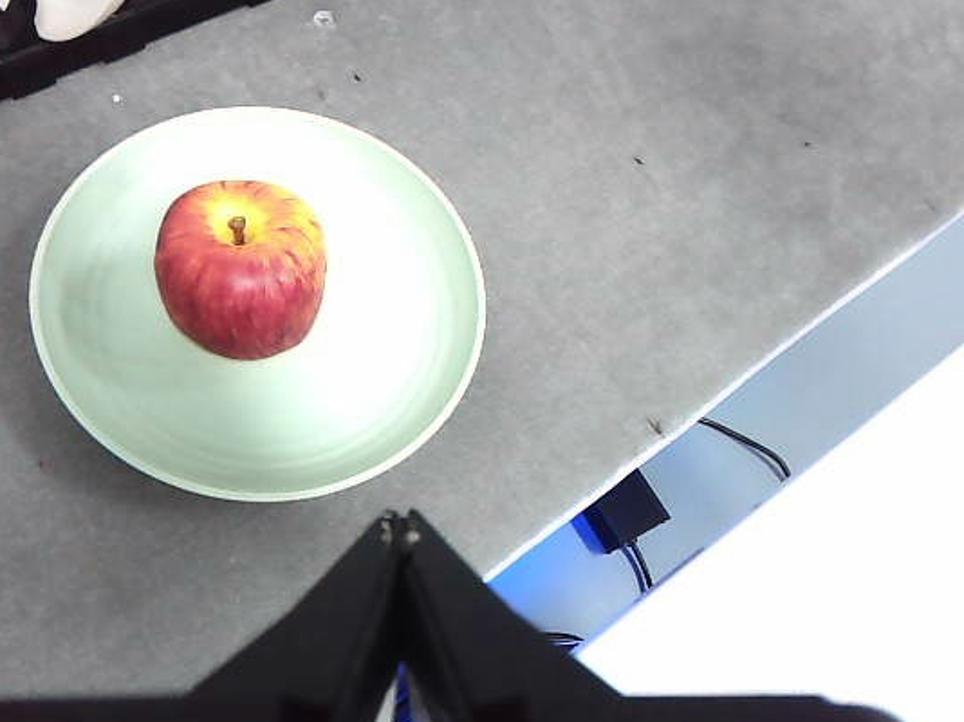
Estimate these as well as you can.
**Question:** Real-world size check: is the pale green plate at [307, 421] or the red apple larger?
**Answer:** the pale green plate

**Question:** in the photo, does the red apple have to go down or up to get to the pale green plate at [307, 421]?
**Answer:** down

